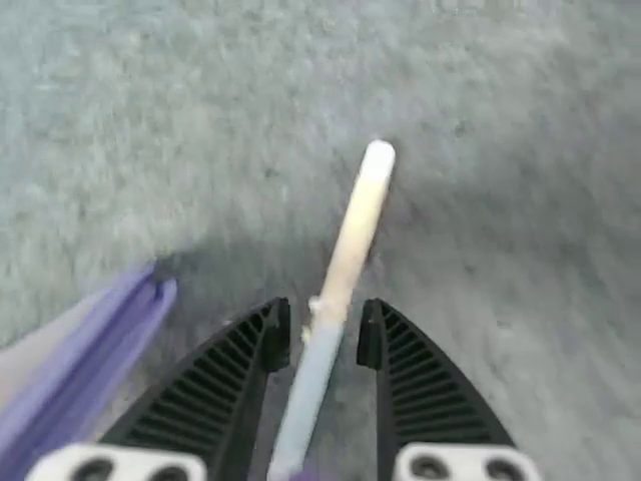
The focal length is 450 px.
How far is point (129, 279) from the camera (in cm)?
19.9
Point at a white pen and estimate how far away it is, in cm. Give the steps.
Position in the image: (350, 242)
Edge pixels: (308, 305), (347, 317)
Size in the image = √((347 − 308)² + (317 − 305)²) = 41 px
Real size ≈ 1.7 cm
Depth = focal length × real size / size in the image = 450 × 1.7 / 41 = 18.7 cm
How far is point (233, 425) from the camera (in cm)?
8.6
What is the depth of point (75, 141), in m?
0.21
